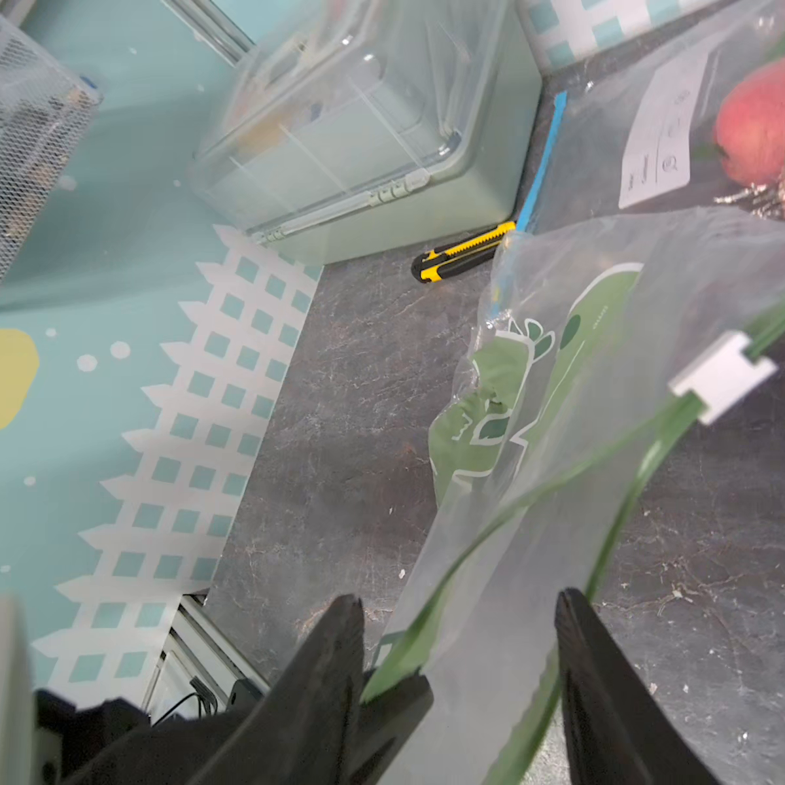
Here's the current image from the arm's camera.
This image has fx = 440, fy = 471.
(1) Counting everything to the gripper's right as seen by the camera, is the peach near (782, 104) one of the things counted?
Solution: yes
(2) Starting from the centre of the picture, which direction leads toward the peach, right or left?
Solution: right
